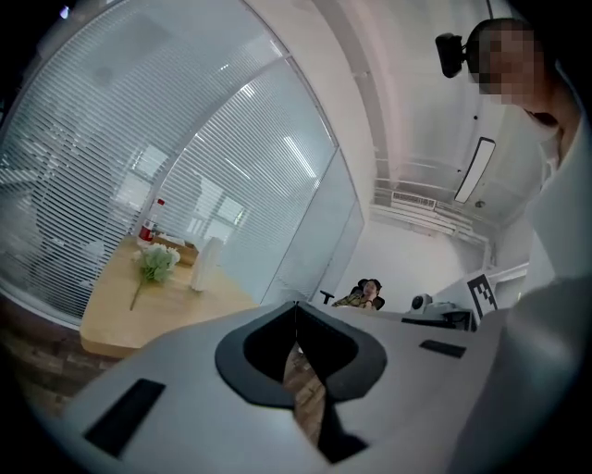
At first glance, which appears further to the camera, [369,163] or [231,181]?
[369,163]

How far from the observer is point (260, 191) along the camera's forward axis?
943 millimetres

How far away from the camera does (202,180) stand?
0.65 metres

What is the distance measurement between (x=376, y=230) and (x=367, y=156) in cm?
173.6

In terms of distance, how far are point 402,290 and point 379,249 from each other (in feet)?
3.41

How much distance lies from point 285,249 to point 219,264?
23.71 inches

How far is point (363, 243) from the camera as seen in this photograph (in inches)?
121.88

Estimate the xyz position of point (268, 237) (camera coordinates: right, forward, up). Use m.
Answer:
(-0.220, 1.113, -0.016)

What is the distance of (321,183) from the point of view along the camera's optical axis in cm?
142.7

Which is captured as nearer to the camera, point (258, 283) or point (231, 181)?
point (231, 181)

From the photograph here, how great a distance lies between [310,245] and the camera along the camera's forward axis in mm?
1587

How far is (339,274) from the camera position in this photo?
2743 mm

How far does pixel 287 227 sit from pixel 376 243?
104.79 inches

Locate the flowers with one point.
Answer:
[158, 264]

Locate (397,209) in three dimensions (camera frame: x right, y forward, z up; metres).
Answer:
(2.271, 2.708, 0.581)

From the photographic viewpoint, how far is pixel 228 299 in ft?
1.67

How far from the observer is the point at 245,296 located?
0.65 metres

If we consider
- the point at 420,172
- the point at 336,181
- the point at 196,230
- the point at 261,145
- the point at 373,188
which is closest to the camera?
the point at 196,230
